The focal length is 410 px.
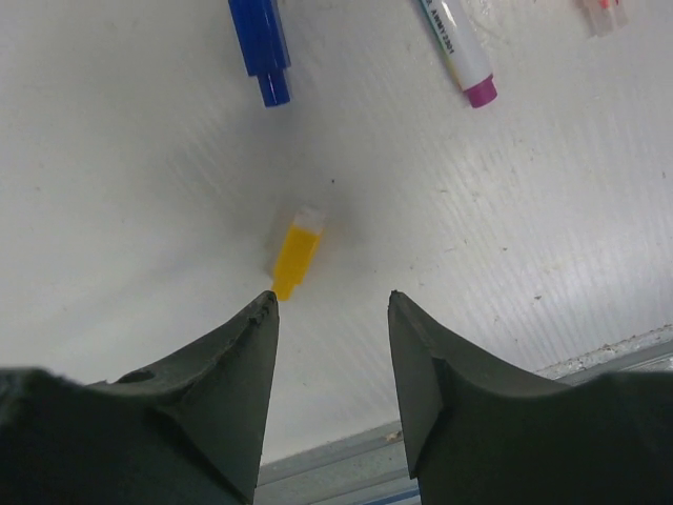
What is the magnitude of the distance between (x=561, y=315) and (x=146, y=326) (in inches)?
7.46

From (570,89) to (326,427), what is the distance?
189 millimetres

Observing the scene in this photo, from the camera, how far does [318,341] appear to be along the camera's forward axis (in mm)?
192

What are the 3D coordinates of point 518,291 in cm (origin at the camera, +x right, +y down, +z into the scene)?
(7.7, 1.6, 17.3)

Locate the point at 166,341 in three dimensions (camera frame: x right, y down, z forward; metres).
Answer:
(-0.083, 0.042, 0.197)

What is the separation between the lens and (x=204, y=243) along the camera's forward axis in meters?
0.171

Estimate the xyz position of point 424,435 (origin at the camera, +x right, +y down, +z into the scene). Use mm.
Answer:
(20, 41, 92)

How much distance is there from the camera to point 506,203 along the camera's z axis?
0.156 meters

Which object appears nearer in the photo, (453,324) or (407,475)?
(453,324)

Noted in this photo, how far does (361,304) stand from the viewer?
181 mm

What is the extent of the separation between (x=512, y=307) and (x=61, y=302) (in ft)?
0.677

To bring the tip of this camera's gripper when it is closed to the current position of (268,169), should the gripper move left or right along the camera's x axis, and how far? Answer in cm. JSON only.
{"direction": "left", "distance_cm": 2.5}

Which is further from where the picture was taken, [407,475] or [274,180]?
[407,475]

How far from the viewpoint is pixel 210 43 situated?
0.136 meters

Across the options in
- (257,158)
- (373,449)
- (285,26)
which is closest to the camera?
(285,26)

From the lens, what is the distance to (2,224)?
0.568ft

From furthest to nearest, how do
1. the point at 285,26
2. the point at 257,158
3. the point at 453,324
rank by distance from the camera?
the point at 453,324 > the point at 257,158 > the point at 285,26

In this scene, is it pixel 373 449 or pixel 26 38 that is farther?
pixel 373 449

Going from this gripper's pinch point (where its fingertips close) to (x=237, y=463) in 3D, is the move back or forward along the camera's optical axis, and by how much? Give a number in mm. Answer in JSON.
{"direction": "back", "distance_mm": 60}

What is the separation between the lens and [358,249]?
169mm

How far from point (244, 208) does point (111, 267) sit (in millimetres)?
69

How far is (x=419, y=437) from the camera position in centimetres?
9.8

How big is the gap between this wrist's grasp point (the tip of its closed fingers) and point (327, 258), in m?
0.027

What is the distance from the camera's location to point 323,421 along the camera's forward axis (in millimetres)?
217

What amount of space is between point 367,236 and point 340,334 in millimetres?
51

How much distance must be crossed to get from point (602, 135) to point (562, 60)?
0.031 metres

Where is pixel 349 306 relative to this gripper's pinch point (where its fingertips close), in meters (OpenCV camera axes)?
(0.007, 0.005, 0.032)
